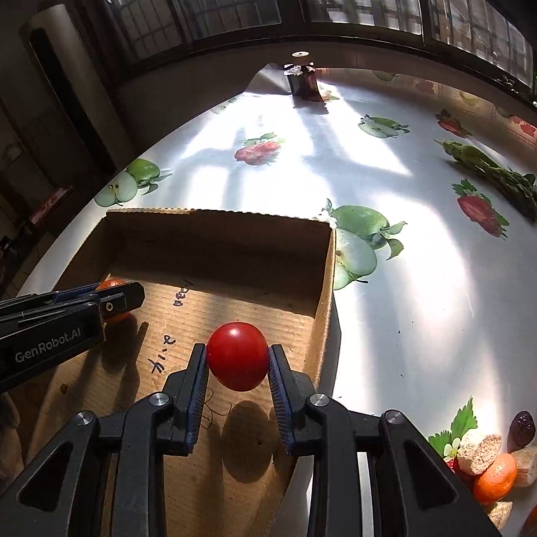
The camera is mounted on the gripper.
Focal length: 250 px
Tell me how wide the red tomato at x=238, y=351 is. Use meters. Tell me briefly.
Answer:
Roughly 0.03 m.
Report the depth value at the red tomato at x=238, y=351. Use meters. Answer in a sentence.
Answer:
That's 0.10 m.
